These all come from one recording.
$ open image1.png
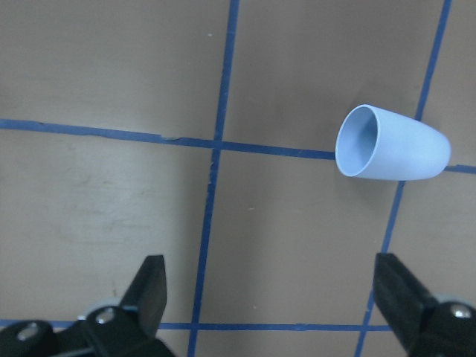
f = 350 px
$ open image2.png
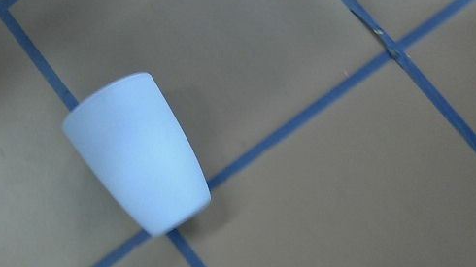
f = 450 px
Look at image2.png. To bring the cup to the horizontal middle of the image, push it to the right.
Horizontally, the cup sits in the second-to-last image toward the right.
